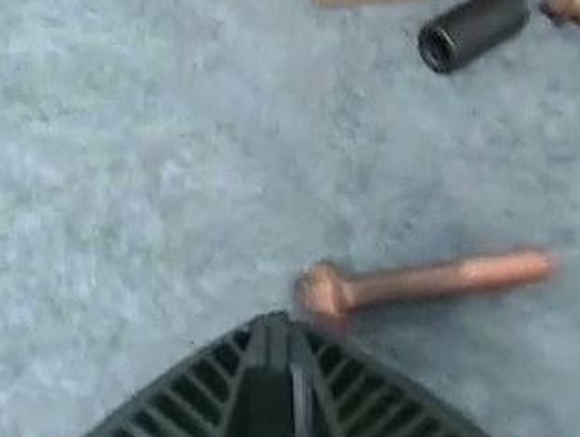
Depth ordering question: the spot at pixel 360,170 in front of the spot at pixel 202,422 relative to the camera? Write 1 for yes and 0 for no.
Answer:
0
Find out if the spot at pixel 55,122 is farther than 4 inches from the camera
Write 1 for yes and 0 for no.
Answer:
1
Say the depth of the spot at pixel 308,221. Report lengths in inches. Just the number.
Answer:
9.5
